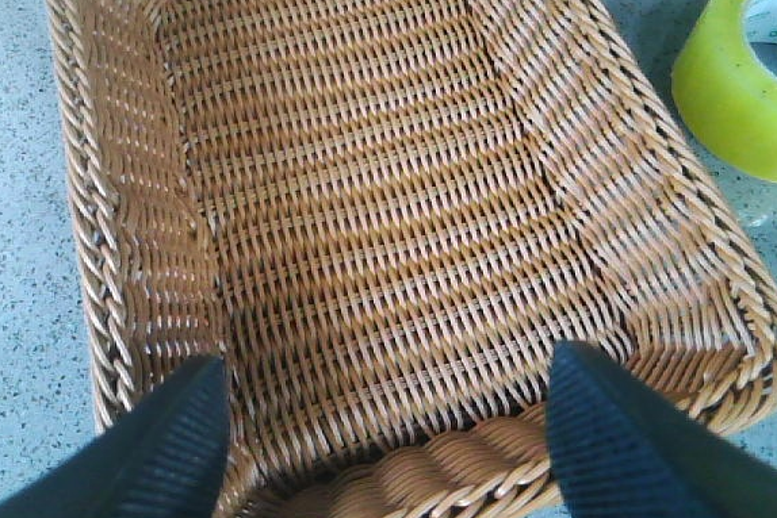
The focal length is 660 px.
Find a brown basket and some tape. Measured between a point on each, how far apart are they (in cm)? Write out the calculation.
Brown basket: at (378, 160), depth ≈ 33.0 cm
Tape: at (760, 123), depth ≈ 31.5 cm
Offset in the image plane ≈ 18.1 cm
Depth offset = 33.0 − 31.5 = 1.5 cm
Distance = √(offset in the image plane² + depth offset²) = √(18.1² + 1.5²) = 18.2 cm
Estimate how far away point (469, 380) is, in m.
0.284
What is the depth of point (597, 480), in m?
0.096
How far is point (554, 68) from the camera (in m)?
0.320
